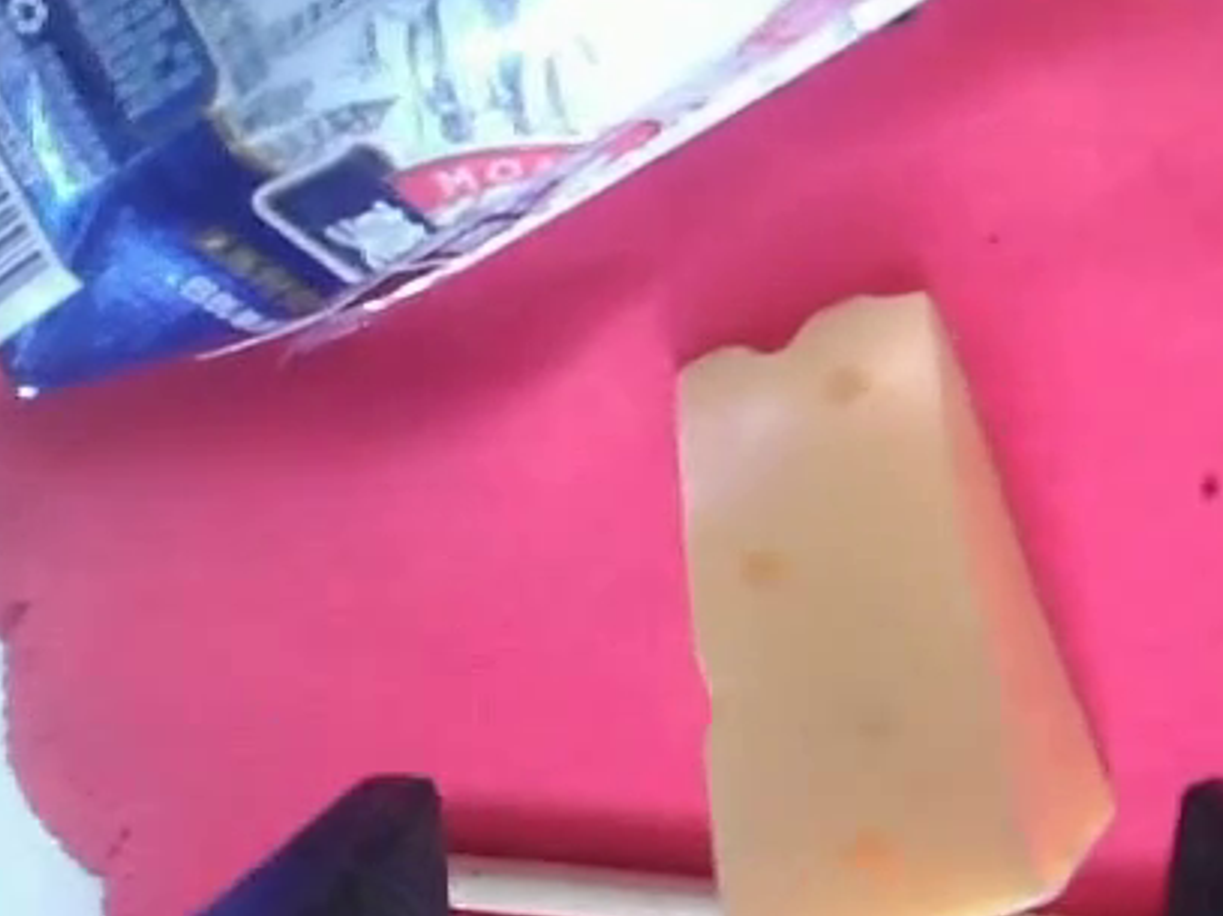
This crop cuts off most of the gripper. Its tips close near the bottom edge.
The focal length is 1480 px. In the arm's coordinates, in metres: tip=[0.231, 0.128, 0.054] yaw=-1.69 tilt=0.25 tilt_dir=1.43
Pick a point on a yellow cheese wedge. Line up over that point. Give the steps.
Yellow cheese wedge: at (905, 770)
Spot straight below the gripper: (891, 705)
Gap right in the picture ≈ 0.003 m
Gap up in the picture ≈ -0.005 m
Picture right, in the arm's axes = (cos(yaw), sin(yaw)) = (cos(-1.69), sin(-1.69)) = (-0.119, -0.993)
Picture up, in the arm's axes = (-sin(yaw), cos(yaw)) = (0.993, -0.119)
Move = gap right × picture right + gap up × picture up = 0.003 × (-0.119, -0.993) + (-0.005) × (0.993, -0.119) = (-0.005, -0.002) m
New position = tip + move = (0.231, 0.128) + (-0.005, -0.002) = (0.226, 0.126) m
Distance to move = √((-0.005)² + (-0.002)²) = 0.005 m
Lined up before moving (within 0.02 m)? 0.005 < 0.02, so yes
